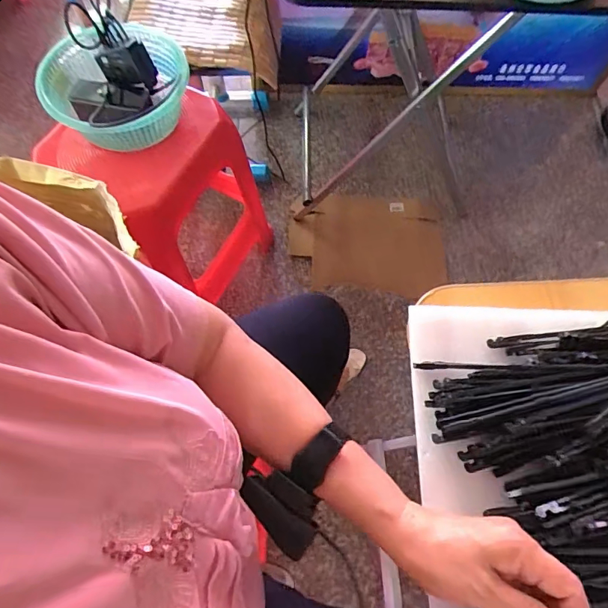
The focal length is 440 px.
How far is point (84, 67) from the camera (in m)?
0.729
